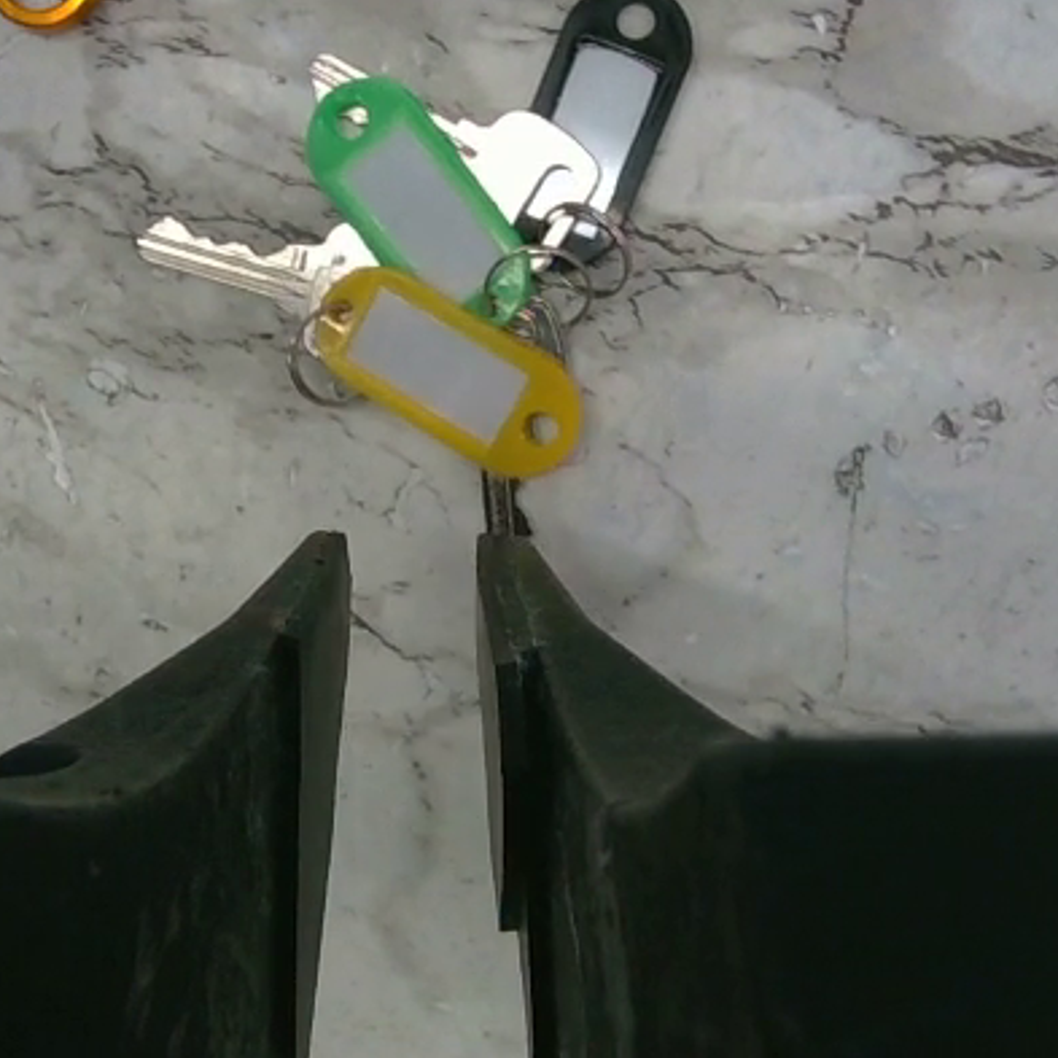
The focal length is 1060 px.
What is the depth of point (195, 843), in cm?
6.1
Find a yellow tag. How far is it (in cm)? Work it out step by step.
Location: (469, 383)
Opposite edges: (329, 297), (573, 445)
Size in pixels = √((573 − 329)² + (445 − 297)²) = 285 px
Real size ≈ 4.8 cm
Depth = focal length × real size / size in pixels = 1060 × 4.8 / 285 = 17.9 cm
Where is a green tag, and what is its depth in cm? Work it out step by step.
Location: (391, 173)
Opposite edges: (331, 95), (507, 320)
Size in pixels = √((507 − 331)² + (320 − 95)²) = 286 px
Real size ≈ 4.8 cm
Depth = focal length × real size / size in pixels = 1060 × 4.8 / 286 = 17.8 cm
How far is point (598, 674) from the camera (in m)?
0.093
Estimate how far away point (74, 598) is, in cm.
19.9
